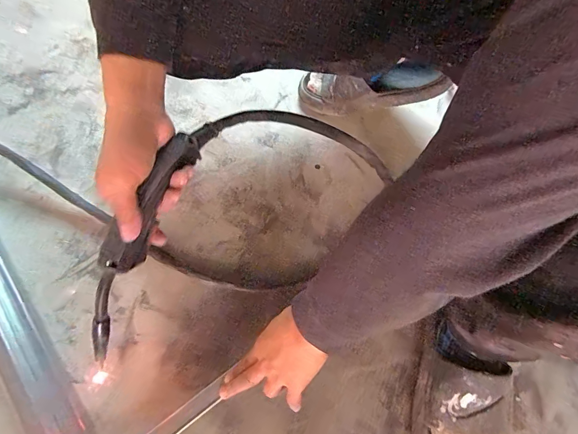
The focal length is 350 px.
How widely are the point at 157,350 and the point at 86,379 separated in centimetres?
9.9

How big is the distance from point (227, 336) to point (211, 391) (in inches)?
2.97

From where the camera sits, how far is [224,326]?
0.523 metres

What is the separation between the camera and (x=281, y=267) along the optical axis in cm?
56.0

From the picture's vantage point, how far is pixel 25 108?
65.0 centimetres

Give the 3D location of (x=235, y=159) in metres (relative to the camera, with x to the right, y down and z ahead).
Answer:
(-0.098, -0.104, 0.636)

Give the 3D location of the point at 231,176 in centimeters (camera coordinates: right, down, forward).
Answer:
(-10.3, -7.3, 62.2)

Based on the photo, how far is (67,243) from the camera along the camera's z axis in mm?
571

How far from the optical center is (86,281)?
559 millimetres

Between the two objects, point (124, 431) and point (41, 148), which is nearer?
point (124, 431)

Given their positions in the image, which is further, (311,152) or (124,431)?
(311,152)

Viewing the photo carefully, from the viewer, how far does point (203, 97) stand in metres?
0.668

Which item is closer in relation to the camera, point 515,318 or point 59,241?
point 515,318

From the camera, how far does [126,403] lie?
476 millimetres

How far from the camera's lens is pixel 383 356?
514mm

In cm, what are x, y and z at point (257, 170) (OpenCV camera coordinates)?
(-5.6, -8.5, 62.9)

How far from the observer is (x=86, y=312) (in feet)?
1.774

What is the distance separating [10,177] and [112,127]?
0.409 metres

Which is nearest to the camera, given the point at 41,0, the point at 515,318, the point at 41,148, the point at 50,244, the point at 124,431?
the point at 515,318

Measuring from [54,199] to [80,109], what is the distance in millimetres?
177

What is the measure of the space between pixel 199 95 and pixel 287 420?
0.577 m

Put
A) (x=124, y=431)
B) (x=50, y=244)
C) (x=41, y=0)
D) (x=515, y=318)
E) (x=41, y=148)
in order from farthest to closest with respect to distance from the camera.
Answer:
(x=41, y=0)
(x=41, y=148)
(x=50, y=244)
(x=124, y=431)
(x=515, y=318)

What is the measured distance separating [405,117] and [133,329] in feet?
2.029
